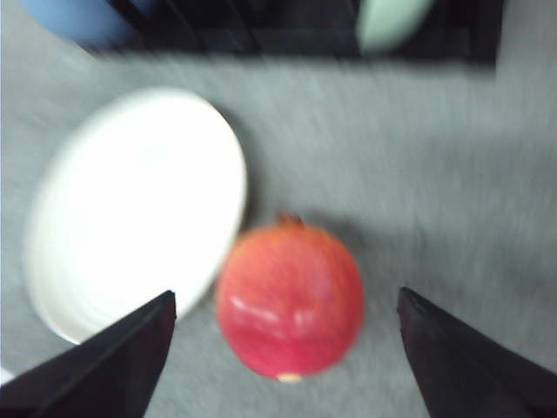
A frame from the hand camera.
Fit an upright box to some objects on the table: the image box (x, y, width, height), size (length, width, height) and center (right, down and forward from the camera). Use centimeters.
1. red pomegranate: [216, 215, 147, 166], [7.1, 6.6, 7.0], [1.3, 4.8, 20.9] cm

